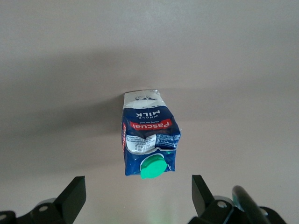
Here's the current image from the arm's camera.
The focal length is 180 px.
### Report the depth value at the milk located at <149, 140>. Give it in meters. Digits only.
0.204

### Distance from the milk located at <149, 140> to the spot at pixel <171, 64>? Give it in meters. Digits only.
0.219

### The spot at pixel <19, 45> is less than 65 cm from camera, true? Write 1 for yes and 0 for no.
1

